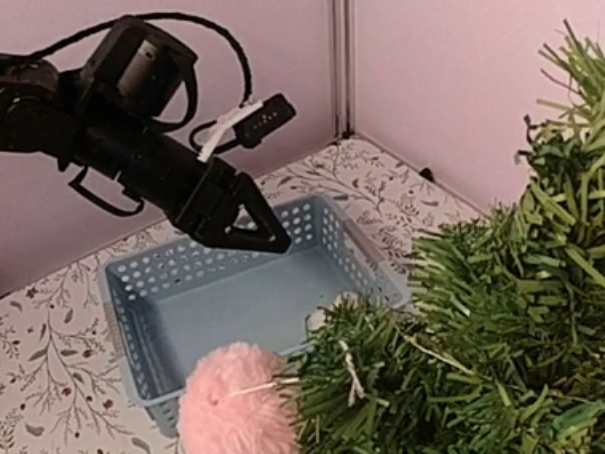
[request] How far is the spot at pixel column 128, row 358 from where the picture was taken?
[reply] That's 505 mm.
[request] What is the distance between the camera and the spot at pixel column 185, row 154?
[reply] Estimated at 436 mm.
[request] Can you tell how far the spot at pixel column 243, row 205 is from the camera?
[reply] Depth: 444 mm.
[request] Which one is more distant from the lens: the spot at pixel column 498, row 149 or the spot at pixel column 482, row 427?
[reply] The spot at pixel column 498, row 149 is more distant.
[request] What is the distance between the camera and the spot at pixel column 425, row 170?
[reply] Close to 860 mm.
